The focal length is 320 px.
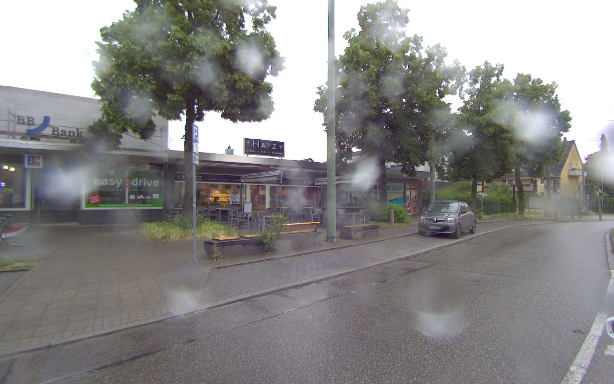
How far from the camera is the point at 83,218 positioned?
1659 cm

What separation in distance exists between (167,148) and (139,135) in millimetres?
3012

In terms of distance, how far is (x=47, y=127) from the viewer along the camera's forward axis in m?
15.7

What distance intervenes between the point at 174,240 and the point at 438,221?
10.4 m

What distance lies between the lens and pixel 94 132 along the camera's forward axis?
41.2 feet

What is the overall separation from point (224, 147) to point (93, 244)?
17858mm

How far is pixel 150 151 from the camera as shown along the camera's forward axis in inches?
667

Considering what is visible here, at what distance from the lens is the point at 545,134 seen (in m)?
25.5

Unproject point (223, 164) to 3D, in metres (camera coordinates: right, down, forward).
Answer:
(-5.20, -1.66, 19.96)

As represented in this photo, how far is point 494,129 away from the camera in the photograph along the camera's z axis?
22.1m

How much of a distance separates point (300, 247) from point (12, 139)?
1386 cm

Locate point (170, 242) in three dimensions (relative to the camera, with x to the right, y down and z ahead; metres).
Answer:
(-4.45, 1.58, 10.48)

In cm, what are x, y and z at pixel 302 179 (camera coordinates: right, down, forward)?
(-29, -87, 2354)

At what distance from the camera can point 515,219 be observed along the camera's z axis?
22.5 meters

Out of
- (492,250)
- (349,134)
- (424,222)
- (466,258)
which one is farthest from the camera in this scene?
(349,134)

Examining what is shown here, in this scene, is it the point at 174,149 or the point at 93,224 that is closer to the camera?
the point at 93,224

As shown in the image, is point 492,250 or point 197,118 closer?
point 492,250

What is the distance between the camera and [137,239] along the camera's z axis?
1108cm

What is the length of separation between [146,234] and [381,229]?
9.78m

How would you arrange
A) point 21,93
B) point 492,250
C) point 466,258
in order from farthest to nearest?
point 21,93
point 492,250
point 466,258

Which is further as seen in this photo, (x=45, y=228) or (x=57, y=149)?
(x=57, y=149)

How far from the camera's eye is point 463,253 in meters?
9.22

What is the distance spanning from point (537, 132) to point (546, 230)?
73.6 ft
